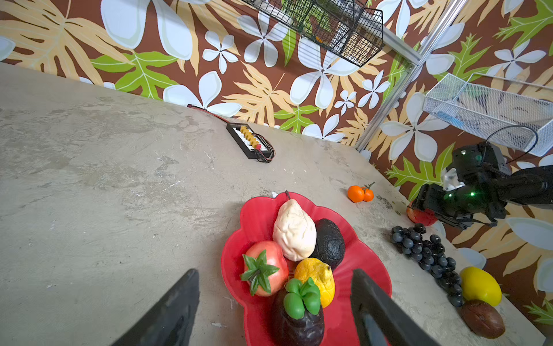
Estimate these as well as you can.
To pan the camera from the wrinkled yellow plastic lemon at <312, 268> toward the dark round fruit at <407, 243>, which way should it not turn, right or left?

left

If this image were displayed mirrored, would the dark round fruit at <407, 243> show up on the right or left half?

left

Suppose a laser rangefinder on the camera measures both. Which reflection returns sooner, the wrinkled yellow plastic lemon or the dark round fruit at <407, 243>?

the wrinkled yellow plastic lemon

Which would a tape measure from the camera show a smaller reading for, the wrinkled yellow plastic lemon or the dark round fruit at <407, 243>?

the wrinkled yellow plastic lemon

